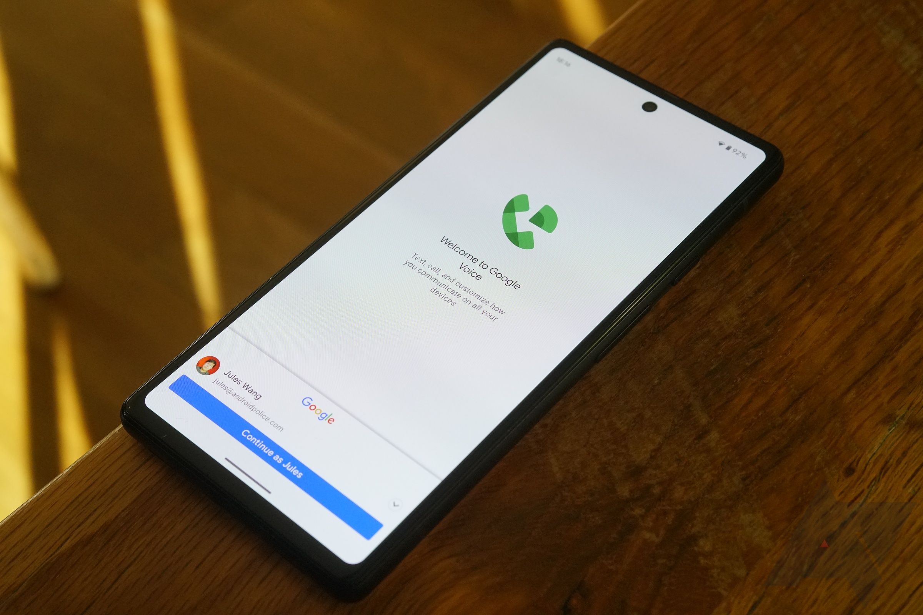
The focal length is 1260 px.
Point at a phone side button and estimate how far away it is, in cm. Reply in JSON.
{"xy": [621, 334], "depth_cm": 31.2}
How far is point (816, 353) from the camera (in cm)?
31.2
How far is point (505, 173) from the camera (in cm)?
33.7
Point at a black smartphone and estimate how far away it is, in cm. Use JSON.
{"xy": [450, 313], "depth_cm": 31.4}
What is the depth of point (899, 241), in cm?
32.4
